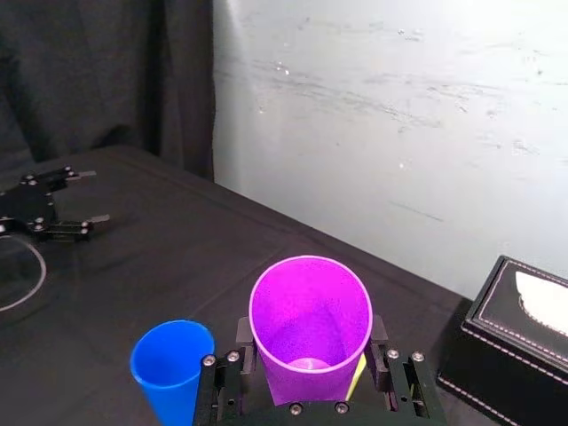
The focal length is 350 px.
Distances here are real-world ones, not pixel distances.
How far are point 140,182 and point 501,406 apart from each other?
26.31 inches

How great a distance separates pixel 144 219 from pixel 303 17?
527 mm

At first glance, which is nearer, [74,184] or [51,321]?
[51,321]

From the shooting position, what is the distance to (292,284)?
0.185 m

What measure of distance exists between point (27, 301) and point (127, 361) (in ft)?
0.561

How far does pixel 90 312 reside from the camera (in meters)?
0.411

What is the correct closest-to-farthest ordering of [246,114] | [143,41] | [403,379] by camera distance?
[403,379] < [143,41] < [246,114]

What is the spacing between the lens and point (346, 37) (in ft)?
2.257

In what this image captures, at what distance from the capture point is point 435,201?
2.282ft

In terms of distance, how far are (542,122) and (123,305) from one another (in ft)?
2.146

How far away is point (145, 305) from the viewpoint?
0.425 metres

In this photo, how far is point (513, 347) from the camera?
27.9 cm

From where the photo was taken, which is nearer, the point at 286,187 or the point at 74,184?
the point at 74,184

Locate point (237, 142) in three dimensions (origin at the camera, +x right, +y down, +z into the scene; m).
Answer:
(-0.146, -0.223, 1.022)

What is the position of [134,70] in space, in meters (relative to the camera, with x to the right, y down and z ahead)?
(-0.348, -0.338, 0.791)

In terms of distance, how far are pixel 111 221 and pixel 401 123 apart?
22.03 inches

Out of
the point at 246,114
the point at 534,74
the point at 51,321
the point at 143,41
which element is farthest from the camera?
the point at 246,114

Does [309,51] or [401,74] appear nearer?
[401,74]

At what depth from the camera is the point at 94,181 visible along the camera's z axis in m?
0.695

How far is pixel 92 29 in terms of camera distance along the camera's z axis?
711 mm

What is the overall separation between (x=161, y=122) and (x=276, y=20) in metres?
0.389

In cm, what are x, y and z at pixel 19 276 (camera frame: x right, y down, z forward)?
(-35.3, 7.6, 45.6)

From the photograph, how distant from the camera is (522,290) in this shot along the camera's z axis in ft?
1.022
